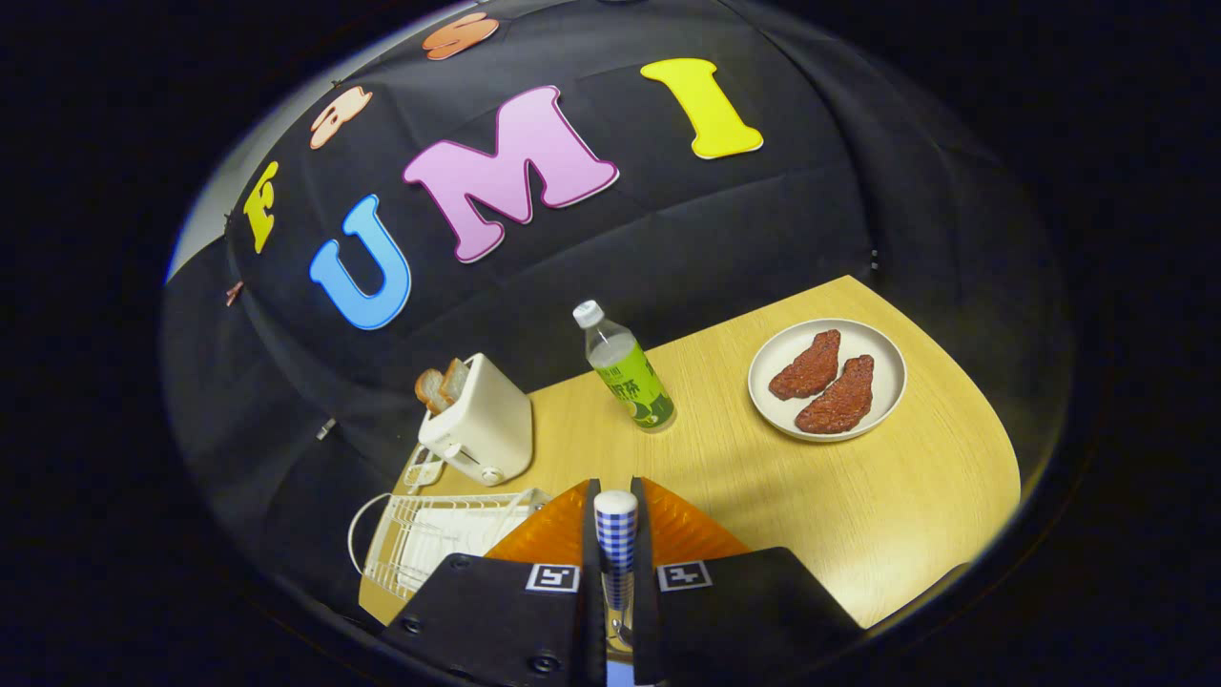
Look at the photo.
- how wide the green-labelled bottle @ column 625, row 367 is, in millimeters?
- 55 mm
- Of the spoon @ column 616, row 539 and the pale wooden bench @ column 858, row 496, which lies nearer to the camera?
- the spoon
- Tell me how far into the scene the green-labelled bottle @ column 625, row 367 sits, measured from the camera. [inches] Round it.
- 13 in
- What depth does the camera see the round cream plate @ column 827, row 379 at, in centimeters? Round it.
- 31 cm
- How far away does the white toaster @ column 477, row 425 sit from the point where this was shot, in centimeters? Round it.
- 37 cm
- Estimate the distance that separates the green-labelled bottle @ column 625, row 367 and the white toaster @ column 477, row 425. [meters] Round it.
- 0.22 m
